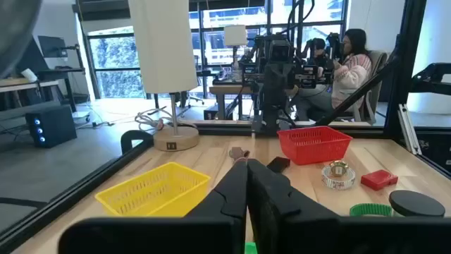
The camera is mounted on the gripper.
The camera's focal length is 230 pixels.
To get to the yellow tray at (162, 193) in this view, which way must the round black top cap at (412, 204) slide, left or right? Left.
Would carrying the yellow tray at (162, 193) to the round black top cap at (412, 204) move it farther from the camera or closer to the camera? Closer.
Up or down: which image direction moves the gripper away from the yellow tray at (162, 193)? Up.
